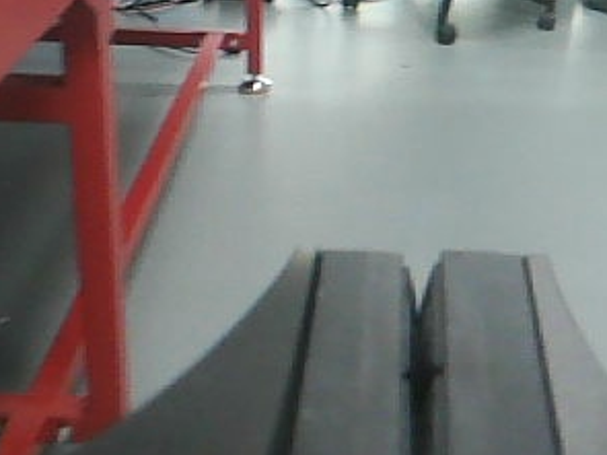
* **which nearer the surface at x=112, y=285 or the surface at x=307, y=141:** the surface at x=112, y=285
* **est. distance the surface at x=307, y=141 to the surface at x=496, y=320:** 2.20 m
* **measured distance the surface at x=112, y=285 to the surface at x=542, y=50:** 1.98 m
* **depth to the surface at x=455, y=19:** 3.08 m
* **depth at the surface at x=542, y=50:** 2.82 m
